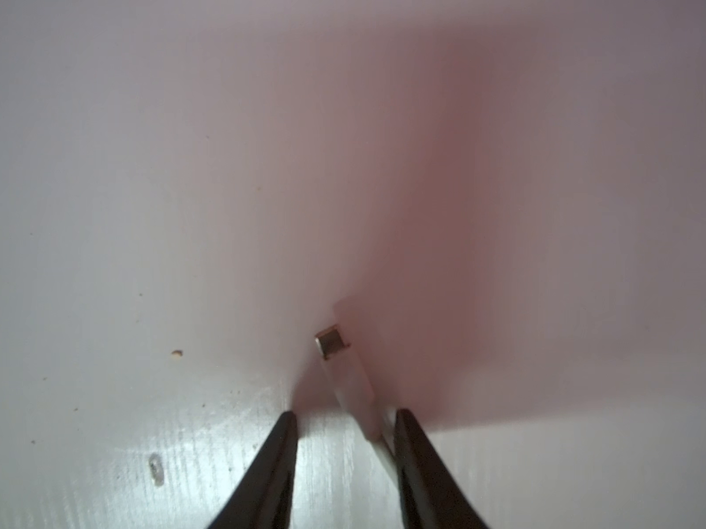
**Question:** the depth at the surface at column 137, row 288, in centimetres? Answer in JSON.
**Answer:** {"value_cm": 9.0}

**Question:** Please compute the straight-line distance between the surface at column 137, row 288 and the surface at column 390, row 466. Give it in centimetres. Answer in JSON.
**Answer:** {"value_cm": 10.0}

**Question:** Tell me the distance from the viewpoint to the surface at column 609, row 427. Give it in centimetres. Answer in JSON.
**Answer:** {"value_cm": 10.6}

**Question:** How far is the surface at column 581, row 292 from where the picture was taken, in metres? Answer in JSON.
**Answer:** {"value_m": 0.100}

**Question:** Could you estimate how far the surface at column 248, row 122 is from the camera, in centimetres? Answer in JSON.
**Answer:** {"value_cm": 8.7}

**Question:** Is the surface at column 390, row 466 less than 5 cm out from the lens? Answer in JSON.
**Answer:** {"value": false}

